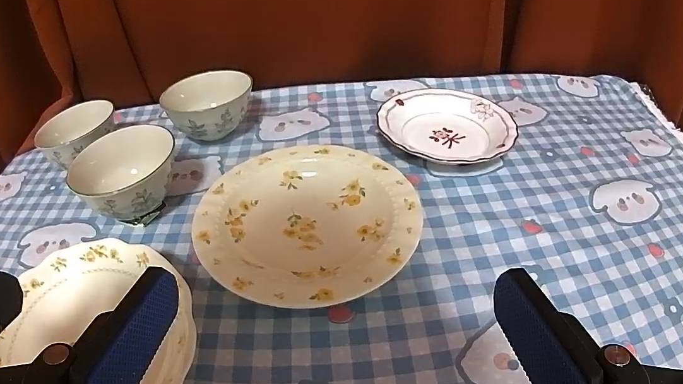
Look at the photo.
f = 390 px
For someone facing the lens head-on, which arm, right or left, would have to reach across their body to touch the cream bowl located at <122, 174>? Answer: left
To push the cream bowl located at <122, 174> aside, should the gripper travel along the left or right part of the frame? Answer: left
Because of the top flowered plate located at <444, 126>, which side of the frame is the risky lane, right or left? Answer: right
